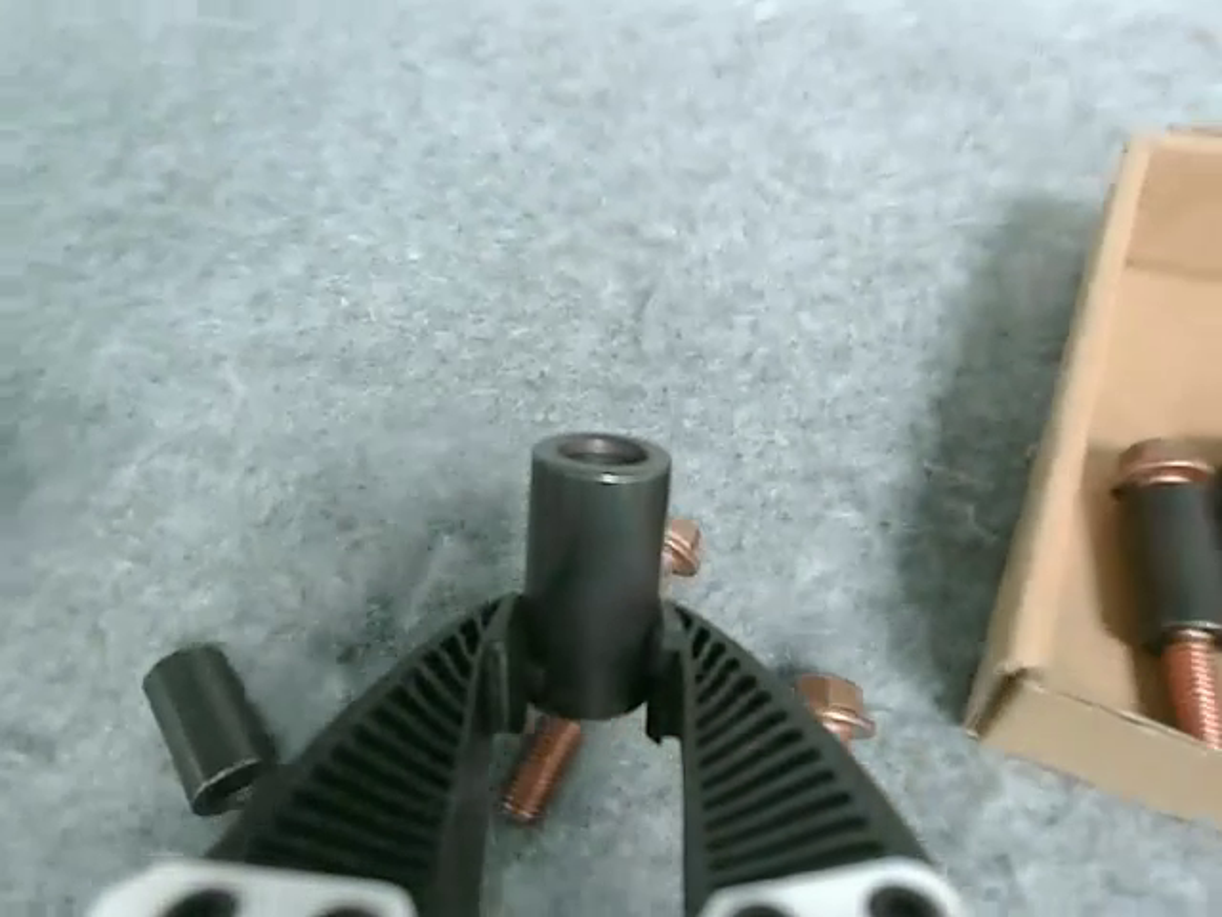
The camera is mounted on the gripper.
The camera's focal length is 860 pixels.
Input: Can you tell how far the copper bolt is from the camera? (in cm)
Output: 18
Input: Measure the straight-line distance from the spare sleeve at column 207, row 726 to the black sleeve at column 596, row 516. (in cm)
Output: 12
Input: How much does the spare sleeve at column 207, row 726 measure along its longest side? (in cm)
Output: 4
